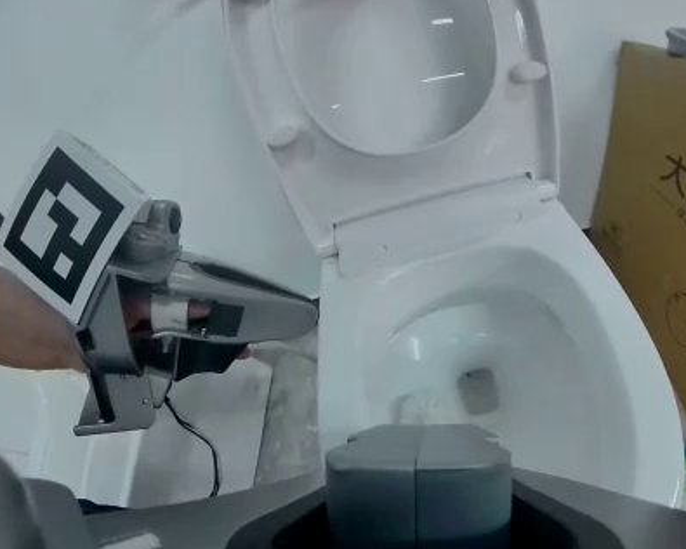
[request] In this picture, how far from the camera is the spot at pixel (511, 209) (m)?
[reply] 0.311 m
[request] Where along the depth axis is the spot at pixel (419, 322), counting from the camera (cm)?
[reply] 41.8 cm
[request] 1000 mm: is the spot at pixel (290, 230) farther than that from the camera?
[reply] No
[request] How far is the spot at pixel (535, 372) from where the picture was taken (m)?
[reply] 0.312 m
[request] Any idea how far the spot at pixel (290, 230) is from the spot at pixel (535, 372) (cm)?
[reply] 68.7 cm
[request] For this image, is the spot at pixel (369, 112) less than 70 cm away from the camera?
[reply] Yes
